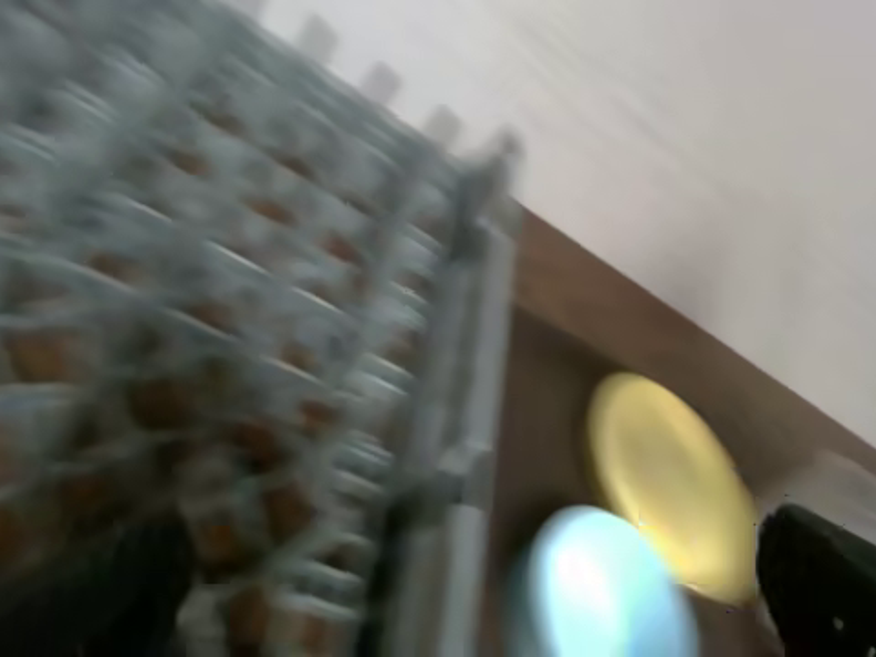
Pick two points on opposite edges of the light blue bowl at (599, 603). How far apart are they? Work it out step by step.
Physical size ≈ 10.6 cm
Edge pixels: (511, 581), (672, 581)
Apparent size = 672 - 511 = 161 px
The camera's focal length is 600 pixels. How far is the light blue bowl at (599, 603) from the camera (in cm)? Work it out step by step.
Distance from the camera = focal length · physical size / apparent size = 600 · 10.6 / 161 = 39.5 cm
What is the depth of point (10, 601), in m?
0.063
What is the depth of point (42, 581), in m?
0.067
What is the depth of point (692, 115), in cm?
53.4
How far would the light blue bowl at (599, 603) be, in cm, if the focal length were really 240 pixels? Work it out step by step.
Distance from the camera = focal length · physical size / apparent size = 240 · 10.6 / 161 = 15.8 cm
